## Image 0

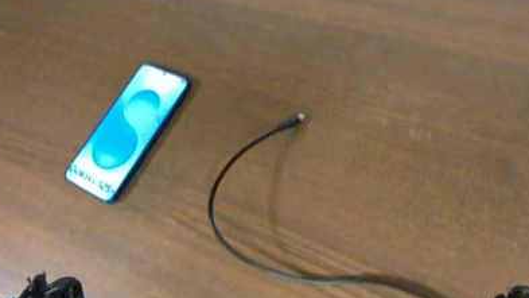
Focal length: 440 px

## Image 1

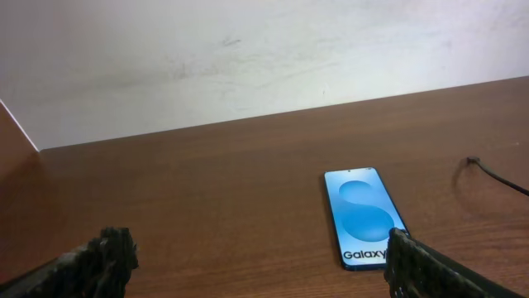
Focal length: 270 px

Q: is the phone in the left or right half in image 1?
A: Right
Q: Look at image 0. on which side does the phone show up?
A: Left
